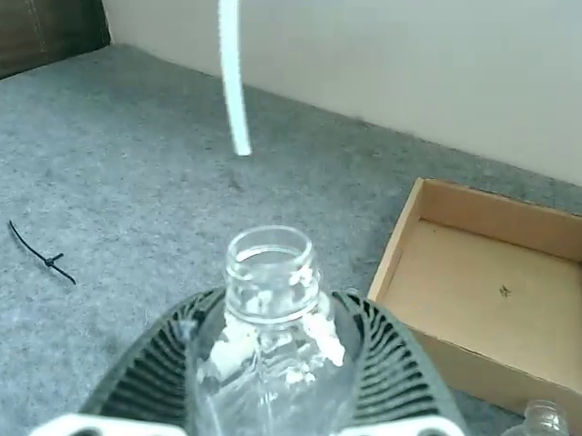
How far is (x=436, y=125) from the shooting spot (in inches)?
18.42

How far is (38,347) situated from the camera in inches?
10.58

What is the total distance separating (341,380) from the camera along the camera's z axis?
95 millimetres

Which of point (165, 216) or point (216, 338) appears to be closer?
point (216, 338)

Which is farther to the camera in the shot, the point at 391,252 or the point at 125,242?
the point at 125,242

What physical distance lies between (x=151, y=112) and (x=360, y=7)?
273mm

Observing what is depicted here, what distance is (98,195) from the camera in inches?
15.45

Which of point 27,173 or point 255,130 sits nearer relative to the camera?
point 27,173

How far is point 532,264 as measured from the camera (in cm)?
32.5

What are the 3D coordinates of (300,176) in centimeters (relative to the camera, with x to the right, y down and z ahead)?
(0.9, -4.1, 41.8)

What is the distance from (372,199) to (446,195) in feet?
0.23

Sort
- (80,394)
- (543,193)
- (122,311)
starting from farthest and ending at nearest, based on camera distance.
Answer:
(543,193), (122,311), (80,394)

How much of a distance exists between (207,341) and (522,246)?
0.32m

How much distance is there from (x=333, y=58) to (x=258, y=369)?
46.2cm

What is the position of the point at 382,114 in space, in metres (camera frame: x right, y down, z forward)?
(0.109, -0.122, 0.499)

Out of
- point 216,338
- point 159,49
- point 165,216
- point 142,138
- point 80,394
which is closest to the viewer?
point 216,338

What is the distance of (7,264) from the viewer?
32.4 cm

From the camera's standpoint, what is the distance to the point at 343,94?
51.3cm

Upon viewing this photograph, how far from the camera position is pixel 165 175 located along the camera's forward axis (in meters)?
0.42

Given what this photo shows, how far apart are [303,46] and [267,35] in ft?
0.17

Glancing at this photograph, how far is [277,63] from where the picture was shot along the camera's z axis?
54.5cm

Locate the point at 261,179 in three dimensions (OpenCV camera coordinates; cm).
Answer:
(-2.8, -3.8, 41.4)

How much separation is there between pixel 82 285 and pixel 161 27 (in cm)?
46.2
